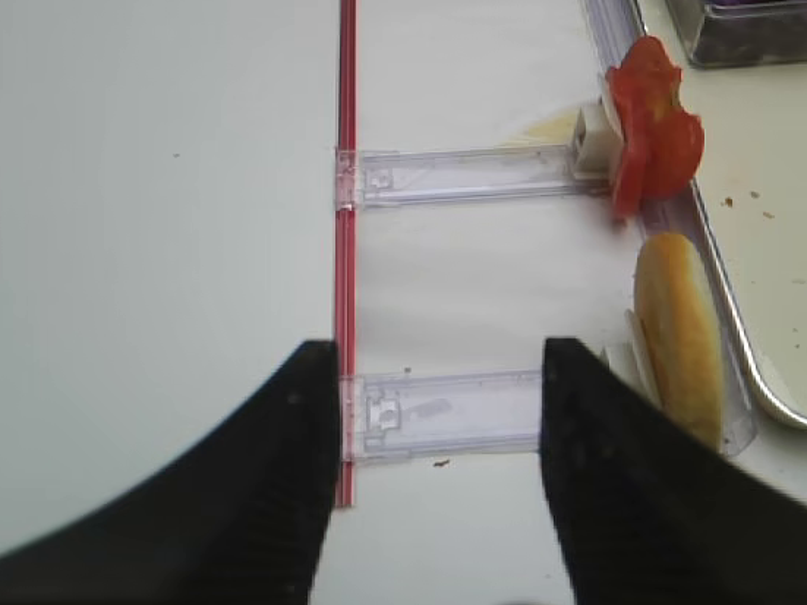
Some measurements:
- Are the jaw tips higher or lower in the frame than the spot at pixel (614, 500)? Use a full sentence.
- In the frame, the jaw tips appear higher than the spot at pixel (614, 500).
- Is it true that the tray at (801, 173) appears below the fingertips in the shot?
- No.
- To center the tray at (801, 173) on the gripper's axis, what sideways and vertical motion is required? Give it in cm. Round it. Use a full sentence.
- To line the gripper up with the tray at (801, 173) in its own frame, it should move 20 centimeters right and 5 centimeters down.
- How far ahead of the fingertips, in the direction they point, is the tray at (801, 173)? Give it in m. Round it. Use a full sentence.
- The forward offset of the tray at (801, 173) from the gripper's fingertips along the gripper's pointing direction is 0.28 meters.
